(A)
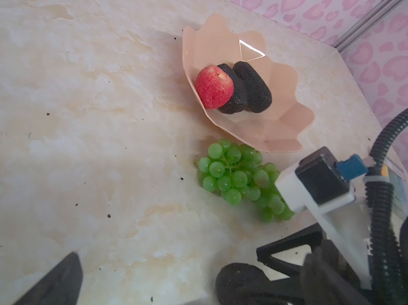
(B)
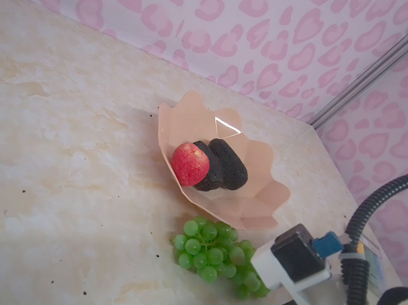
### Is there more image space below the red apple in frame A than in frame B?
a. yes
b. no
a

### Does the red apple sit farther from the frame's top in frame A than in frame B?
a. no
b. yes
a

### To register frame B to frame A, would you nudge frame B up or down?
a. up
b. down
a

